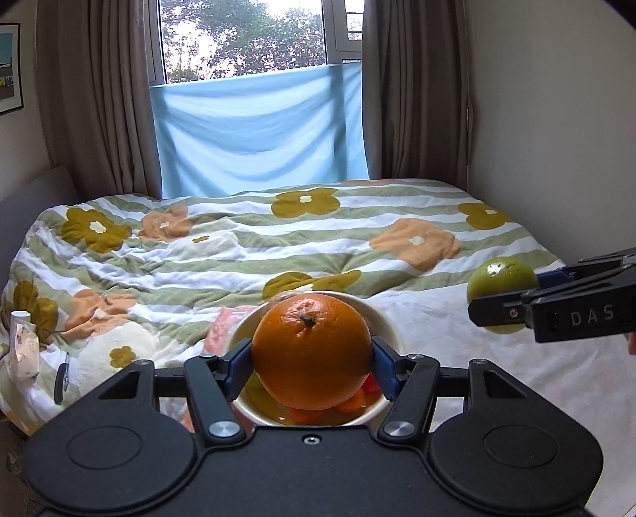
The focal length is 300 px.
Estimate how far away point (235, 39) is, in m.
1.103
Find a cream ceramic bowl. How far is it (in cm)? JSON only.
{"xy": [381, 327], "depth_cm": 33.7}
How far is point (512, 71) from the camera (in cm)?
80.0
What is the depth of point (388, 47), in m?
1.072
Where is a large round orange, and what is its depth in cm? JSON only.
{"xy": [312, 352], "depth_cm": 11.7}
